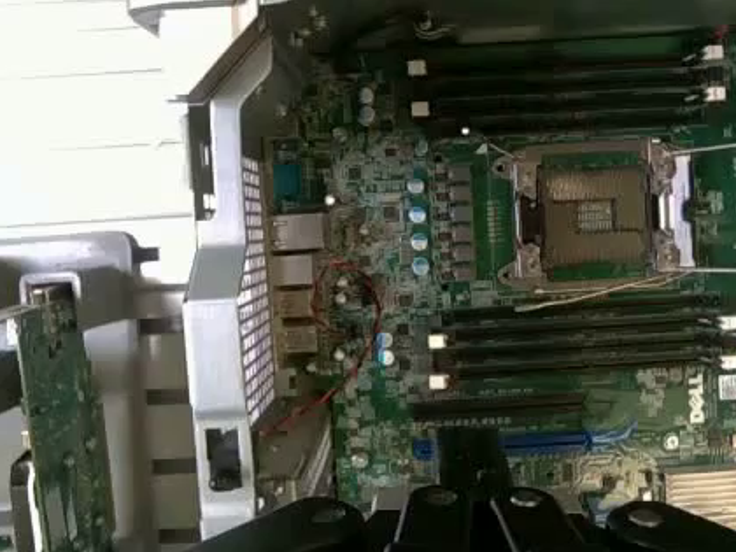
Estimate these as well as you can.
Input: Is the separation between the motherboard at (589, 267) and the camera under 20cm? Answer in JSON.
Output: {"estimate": false}
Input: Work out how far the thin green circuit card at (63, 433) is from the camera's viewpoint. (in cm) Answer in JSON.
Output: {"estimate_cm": 33.5}
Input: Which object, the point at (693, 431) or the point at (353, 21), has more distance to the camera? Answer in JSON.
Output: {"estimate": "point at (693, 431)"}
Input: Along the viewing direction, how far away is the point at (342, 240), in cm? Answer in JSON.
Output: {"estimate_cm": 36.2}
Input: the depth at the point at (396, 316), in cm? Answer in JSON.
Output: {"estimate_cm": 36.3}
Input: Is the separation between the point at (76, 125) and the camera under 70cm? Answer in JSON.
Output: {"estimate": true}
